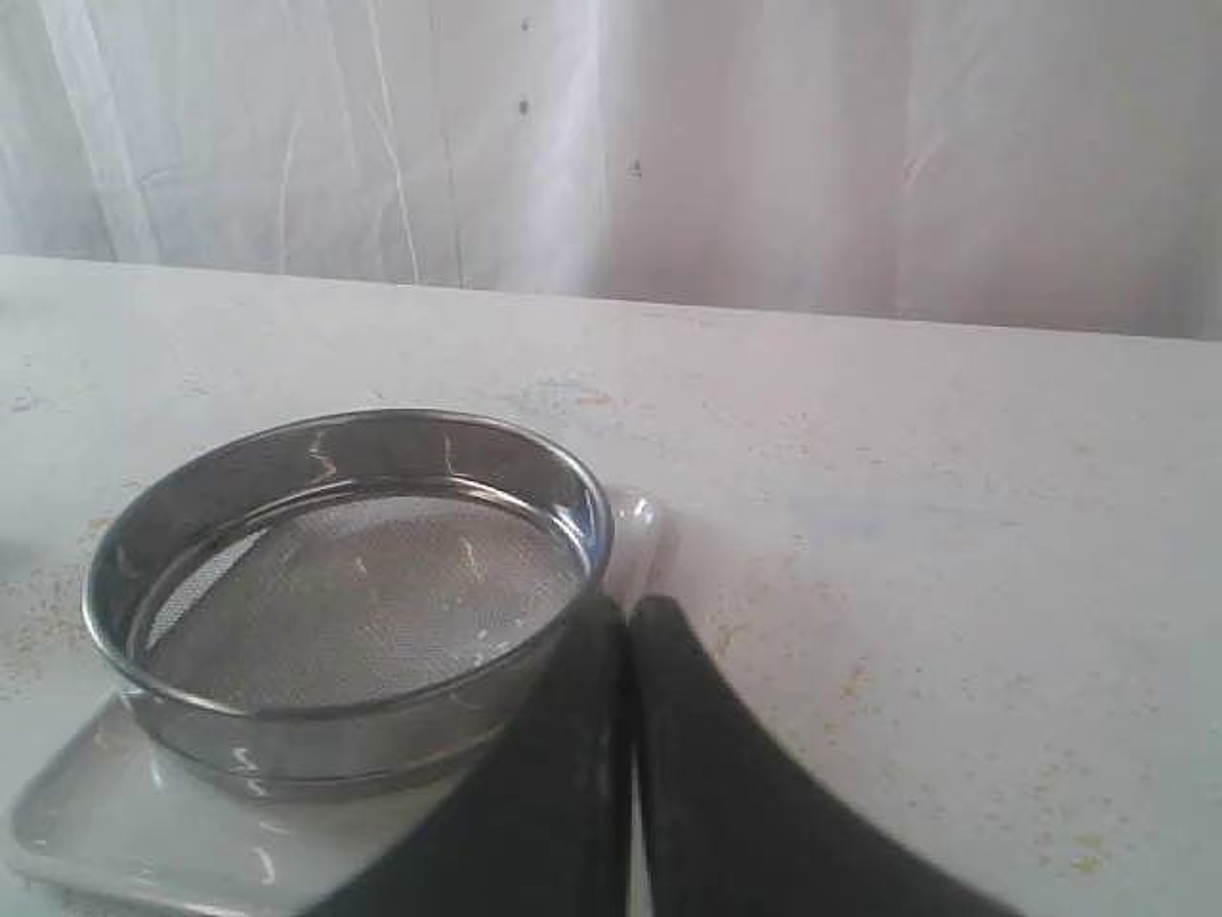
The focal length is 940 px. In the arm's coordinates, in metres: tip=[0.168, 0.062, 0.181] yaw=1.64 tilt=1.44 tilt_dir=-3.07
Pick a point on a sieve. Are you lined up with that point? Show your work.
Sieve: at (354, 585)
Going straight down, the gripper lands: below the image
Offset right in the image: about -0.119 m
Offset up in the image: about 0.260 m
Image right, in the arm's axes = (cos(yaw), sin(yaw)) = (cos(1.64), sin(1.64)) = (-0.069, 0.998)
Image up, in the arm's axes = (-sin(yaw), cos(yaw)) = (-0.998, -0.069)
Move = offset right * image right + offset up * image up = -0.119 * (-0.069, 0.998) + 0.260 * (-0.998, -0.069) = (-0.251, -0.137) m
Goal = tip + move = (0.168, 0.062) + (-0.251, -0.137) = (-0.083, -0.075) m
Distance to move = sqrt((-0.251)^2 + (-0.137)^2) = 0.286 m
Lined up (within 0.02 m)? 0.286 >= 0.02, so no
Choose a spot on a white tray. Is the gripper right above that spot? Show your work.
White tray: at (98, 822)
Going straight down, the gripper lands: below the image
Offset right in the image: about -0.179 m
Offset up in the image: about 0.136 m
Image right, in the arm's axes = (cos(yaw), sin(yaw)) = (cos(1.64), sin(1.64)) = (-0.069, 0.998)
Image up, in the arm's axes = (-sin(yaw), cos(yaw)) = (-0.998, -0.069)
Move = offset right * image right + offset up * image up = -0.179 * (-0.069, 0.998) + 0.136 * (-0.998, -0.069) = (-0.123, -0.188) m
Goal = tip + move = (0.168, 0.062) + (-0.123, -0.188) = (0.045, -0.126) m
Distance to move = sqrt((-0.123)^2 + (-0.188)^2) = 0.225 m
Lined up (within 0.02 m)? 0.225 >= 0.02, so no
